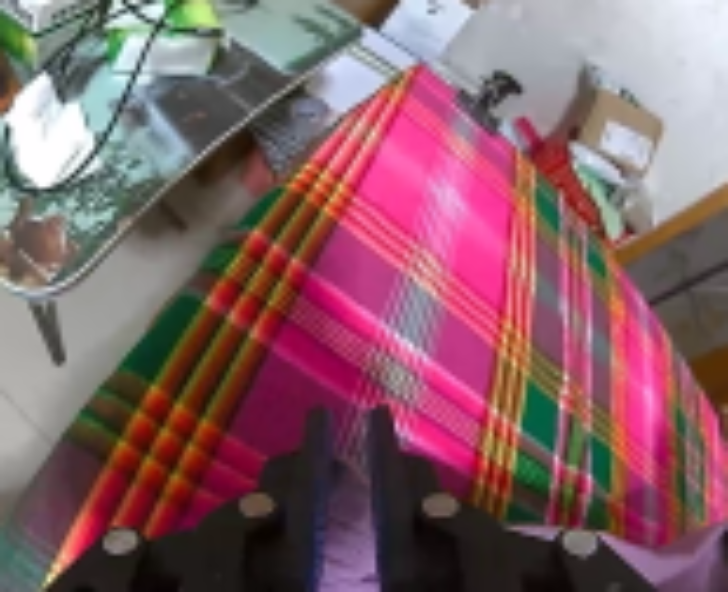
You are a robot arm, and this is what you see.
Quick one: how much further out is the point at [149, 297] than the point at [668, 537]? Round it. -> 0.55 metres.
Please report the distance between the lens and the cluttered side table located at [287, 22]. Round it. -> 0.49 metres.
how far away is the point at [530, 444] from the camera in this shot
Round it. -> 0.23 metres.
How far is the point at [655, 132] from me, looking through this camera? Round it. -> 0.85 metres.
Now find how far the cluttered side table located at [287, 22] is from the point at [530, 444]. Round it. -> 0.54 metres.
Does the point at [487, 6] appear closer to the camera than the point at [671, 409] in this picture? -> No.
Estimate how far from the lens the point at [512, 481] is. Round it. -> 0.21 metres.
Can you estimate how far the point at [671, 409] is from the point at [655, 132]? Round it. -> 0.79 metres.
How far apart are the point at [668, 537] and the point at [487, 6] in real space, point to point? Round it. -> 1.16 metres.
